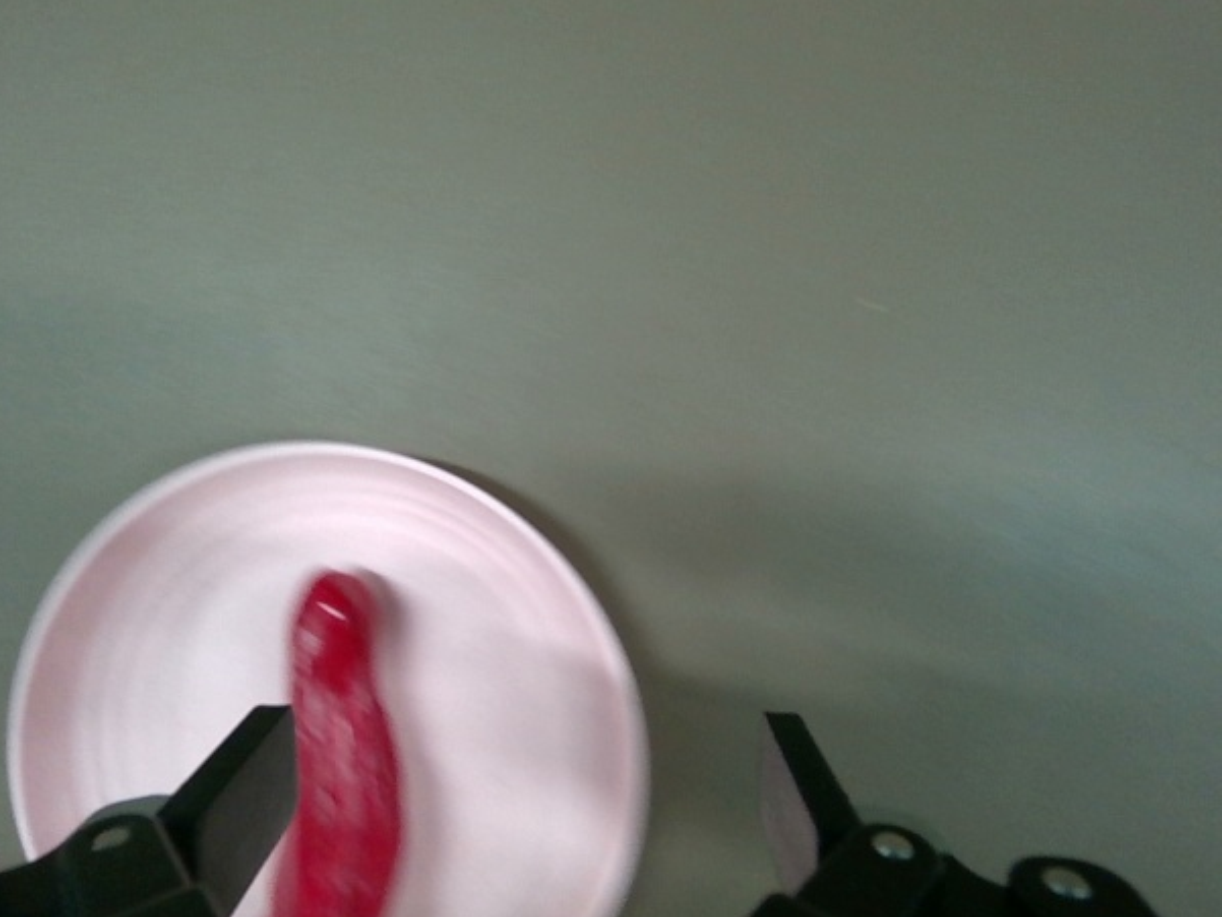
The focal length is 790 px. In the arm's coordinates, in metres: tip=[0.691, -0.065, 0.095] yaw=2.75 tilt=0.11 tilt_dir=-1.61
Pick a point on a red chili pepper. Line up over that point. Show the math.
Red chili pepper: at (342, 838)
Where the gripper would land: (557, 658)
Error right in the picture ≈ -0.064 m
Error up in the picture ≈ -0.048 m
Picture right, in the arm's axes = (cos(yaw), sin(yaw)) = (cos(2.75), sin(2.75)) = (-0.924, 0.382)
Picture up, in the arm's axes = (-sin(yaw), cos(yaw)) = (-0.382, -0.924)
Move = error right × picture right + error up × picture up = -0.064 × (-0.924, 0.382) + (-0.048) × (-0.382, -0.924) = (0.077, 0.020) m
Goal = tip + move = (0.691, -0.065) + (0.077, 0.020) = (0.768, -0.045) m
Distance to move = √(0.077² + 0.020²) = 0.080 m
Lined up before the move (within 0.02 m)? 0.080 ≥ 0.02, so no
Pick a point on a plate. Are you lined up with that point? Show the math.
Plate: at (157, 633)
Where the gripper would land: (557, 658)
Error right in the picture ≈ -0.133 m
Error up in the picture ≈ 0.009 m
Picture right, in the arm's axes = (cos(yaw), sin(yaw)) = (cos(2.75), sin(2.75)) = (-0.924, 0.382)
Picture up, in the arm's axes = (-sin(yaw), cos(yaw)) = (-0.382, -0.924)
Move = error right × picture right + error up × picture up = -0.133 × (-0.924, 0.382) + 0.009 × (-0.382, -0.924) = (0.119, -0.059) m
Goal = tip + move = (0.691, -0.065) + (0.119, -0.059) = (0.810, -0.124) m
Distance to move = √(0.119² + (-0.059)²) = 0.133 m
Lined up (within 0.02 m)? 0.133 ≥ 0.02, so no
